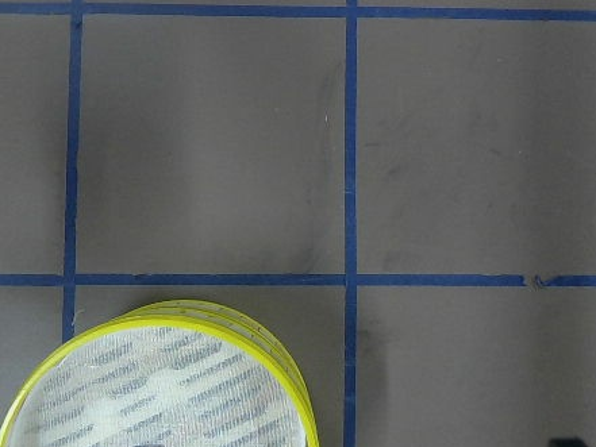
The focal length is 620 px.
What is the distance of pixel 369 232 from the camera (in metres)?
0.552

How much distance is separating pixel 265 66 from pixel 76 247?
230 millimetres

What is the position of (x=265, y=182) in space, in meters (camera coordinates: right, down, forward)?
(-0.029, -0.036, 0.552)

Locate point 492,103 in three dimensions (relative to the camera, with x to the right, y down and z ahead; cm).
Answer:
(17.4, -10.8, 55.6)

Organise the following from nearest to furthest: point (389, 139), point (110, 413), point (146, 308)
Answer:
point (110, 413)
point (146, 308)
point (389, 139)

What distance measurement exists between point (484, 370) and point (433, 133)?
21.6 centimetres

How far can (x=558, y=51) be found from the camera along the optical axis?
21.97 inches

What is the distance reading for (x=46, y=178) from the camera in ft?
1.805

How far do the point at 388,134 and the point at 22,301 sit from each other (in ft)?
1.155

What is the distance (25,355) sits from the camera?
545 mm

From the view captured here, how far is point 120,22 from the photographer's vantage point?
0.555 metres

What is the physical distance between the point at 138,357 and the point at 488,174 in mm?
333

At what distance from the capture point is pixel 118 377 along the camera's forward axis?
0.458 m

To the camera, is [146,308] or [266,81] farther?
[266,81]

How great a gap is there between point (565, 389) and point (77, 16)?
21.39 inches

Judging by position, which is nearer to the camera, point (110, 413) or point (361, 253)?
point (110, 413)

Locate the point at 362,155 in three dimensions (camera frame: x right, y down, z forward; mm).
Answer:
(58, -60, 554)

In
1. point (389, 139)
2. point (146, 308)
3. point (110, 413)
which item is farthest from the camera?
point (389, 139)

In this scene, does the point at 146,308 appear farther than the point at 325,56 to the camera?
No

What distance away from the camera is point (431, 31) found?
55.7 cm

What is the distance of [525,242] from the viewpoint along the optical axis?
552 mm

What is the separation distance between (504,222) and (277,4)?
280mm

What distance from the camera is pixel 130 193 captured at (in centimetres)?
55.1
